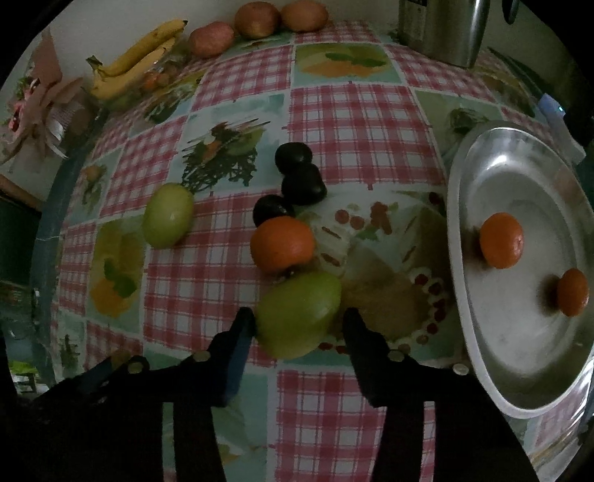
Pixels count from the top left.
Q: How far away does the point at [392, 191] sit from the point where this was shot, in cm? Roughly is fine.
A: It's about 15 centimetres away.
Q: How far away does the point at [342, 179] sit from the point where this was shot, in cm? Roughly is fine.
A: It's about 15 centimetres away.
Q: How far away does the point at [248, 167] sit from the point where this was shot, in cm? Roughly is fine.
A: It's about 17 centimetres away.
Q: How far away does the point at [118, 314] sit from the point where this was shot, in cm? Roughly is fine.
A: It's about 17 centimetres away.
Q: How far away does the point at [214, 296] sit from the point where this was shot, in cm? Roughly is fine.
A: It's about 15 centimetres away.
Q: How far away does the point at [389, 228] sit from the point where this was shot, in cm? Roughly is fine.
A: It's about 14 centimetres away.
